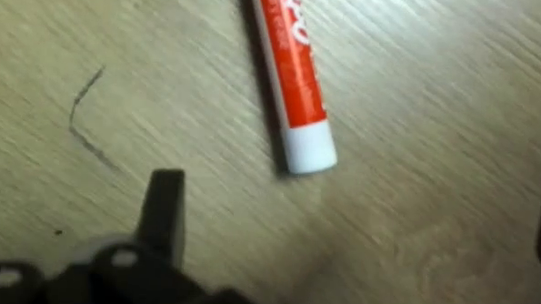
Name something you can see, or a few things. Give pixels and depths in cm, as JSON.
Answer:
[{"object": "label", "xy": [289, 39], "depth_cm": 23.9}]

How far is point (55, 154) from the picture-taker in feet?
0.811

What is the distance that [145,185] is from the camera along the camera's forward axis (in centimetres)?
25.3

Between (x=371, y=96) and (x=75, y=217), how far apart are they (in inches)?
4.84

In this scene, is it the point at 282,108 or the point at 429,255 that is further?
the point at 429,255

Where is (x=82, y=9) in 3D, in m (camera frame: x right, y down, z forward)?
(-0.071, -0.053, 0.244)

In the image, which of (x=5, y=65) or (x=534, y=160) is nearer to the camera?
(x=5, y=65)

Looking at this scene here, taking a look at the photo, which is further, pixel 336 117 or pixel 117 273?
pixel 336 117

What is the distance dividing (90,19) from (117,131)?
0.142 feet

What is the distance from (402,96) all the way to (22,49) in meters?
0.146

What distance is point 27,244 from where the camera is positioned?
248mm

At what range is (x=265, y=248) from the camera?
0.855 ft

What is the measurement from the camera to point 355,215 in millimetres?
264

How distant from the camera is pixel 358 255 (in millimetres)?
265

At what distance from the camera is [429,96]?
264mm

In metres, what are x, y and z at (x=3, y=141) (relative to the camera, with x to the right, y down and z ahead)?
(-0.101, -0.004, 0.244)

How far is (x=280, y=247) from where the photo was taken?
261 mm

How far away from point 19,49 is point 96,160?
5.0cm
